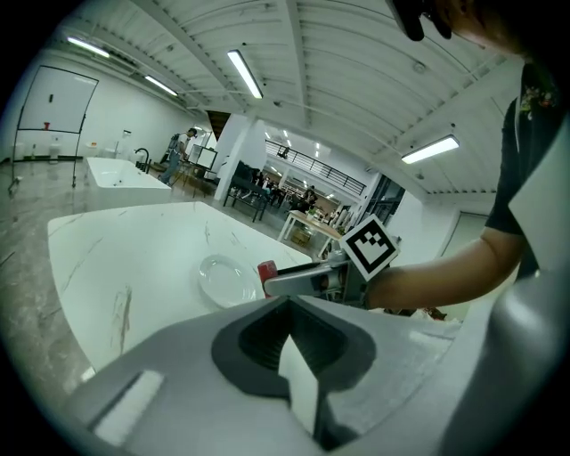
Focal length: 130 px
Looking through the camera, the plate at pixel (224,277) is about 30 centimeters away.
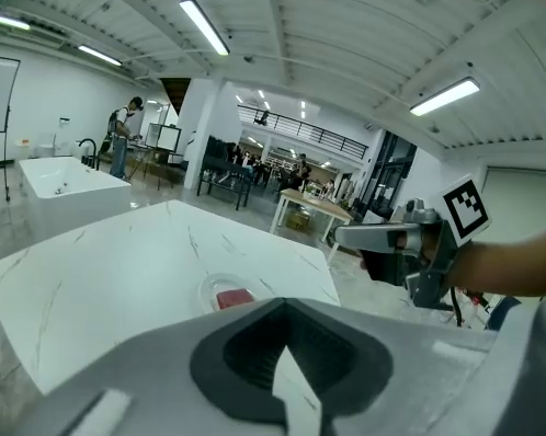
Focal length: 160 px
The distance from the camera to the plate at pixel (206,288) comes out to 31 centimeters.
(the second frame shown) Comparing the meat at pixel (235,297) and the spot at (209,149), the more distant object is the spot at (209,149).
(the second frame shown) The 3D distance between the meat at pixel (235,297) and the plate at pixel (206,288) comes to 7 centimeters.
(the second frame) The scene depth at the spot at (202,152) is 363 centimeters.
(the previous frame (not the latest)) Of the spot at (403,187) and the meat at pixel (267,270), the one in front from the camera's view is the meat at pixel (267,270).
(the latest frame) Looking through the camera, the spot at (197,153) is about 352 centimeters away.
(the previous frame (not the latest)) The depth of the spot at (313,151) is 458 centimeters.
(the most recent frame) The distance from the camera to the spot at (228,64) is 274 centimeters.
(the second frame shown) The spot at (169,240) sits 43 centimeters from the camera.
